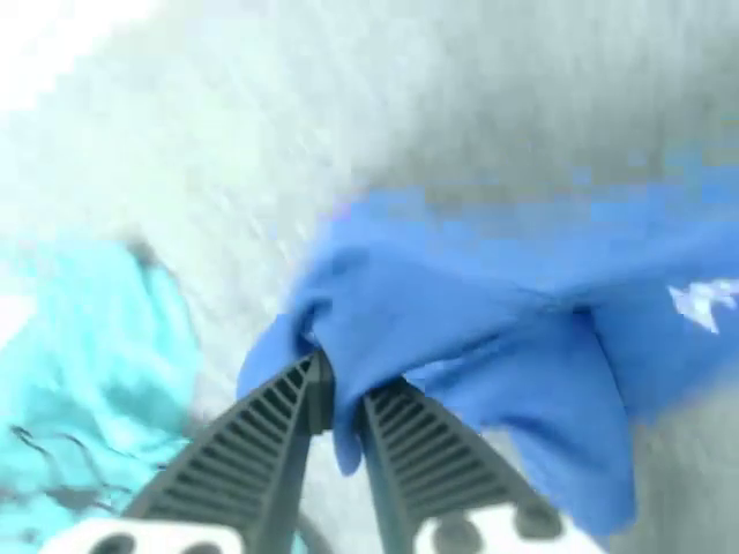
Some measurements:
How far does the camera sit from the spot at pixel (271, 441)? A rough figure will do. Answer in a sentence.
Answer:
Its depth is about 98 millimetres.
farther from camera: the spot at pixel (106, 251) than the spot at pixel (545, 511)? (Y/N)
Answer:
Y
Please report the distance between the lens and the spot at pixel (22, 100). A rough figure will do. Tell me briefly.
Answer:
About 396 millimetres.
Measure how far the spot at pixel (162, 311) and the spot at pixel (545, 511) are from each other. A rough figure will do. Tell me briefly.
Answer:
Just about 305 millimetres.
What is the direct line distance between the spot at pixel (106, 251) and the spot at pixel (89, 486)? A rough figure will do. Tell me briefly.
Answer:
Around 153 millimetres, point to point.
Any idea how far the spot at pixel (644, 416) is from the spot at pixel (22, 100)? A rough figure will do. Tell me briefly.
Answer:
Estimated: 468 millimetres.
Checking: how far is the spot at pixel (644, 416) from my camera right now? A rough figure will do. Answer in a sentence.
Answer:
It's 257 millimetres away.
